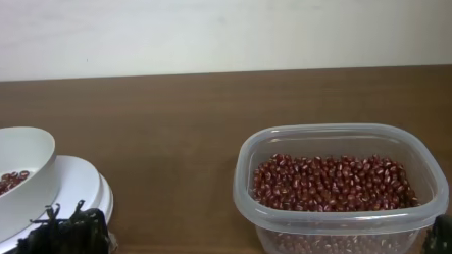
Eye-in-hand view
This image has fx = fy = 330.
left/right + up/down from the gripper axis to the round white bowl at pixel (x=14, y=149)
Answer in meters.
left by 0.250 meters and down by 0.097 meters

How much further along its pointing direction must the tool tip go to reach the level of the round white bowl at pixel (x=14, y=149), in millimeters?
about 198 millimeters

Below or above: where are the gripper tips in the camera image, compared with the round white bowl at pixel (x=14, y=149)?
below

